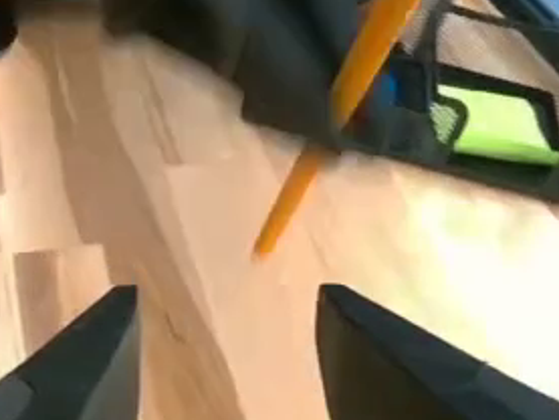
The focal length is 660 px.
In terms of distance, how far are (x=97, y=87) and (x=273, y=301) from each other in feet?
0.568

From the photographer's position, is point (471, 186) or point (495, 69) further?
point (495, 69)

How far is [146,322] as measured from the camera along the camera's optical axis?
295 mm

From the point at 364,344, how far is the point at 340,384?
0.042 feet

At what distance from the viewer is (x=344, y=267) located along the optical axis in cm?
34.4

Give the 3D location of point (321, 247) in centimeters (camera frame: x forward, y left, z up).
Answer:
(34.9, -2.1, -1.9)

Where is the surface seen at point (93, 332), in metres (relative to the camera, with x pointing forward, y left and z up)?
(0.083, 0.024, -0.016)

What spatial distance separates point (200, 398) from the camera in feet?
0.916

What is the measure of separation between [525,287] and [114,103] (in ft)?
0.815

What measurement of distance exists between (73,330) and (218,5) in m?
0.089

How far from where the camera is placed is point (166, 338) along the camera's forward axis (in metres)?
0.293

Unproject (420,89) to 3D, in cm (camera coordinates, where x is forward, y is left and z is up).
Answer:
(41.0, -8.3, 7.3)

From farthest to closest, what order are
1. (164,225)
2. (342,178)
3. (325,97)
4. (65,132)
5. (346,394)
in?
(342,178) > (65,132) > (164,225) > (325,97) > (346,394)

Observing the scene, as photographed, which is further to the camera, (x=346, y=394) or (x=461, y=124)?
(x=461, y=124)

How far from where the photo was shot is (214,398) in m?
0.281

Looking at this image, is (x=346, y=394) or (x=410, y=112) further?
(x=410, y=112)

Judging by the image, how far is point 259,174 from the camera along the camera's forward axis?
372mm

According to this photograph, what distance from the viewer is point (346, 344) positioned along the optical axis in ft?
0.302

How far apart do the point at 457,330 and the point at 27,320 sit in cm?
20.5

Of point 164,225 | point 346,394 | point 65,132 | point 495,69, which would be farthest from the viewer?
point 495,69

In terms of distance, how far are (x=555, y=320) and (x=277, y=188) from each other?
0.155 meters

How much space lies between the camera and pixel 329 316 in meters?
0.100

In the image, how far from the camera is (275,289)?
325 millimetres
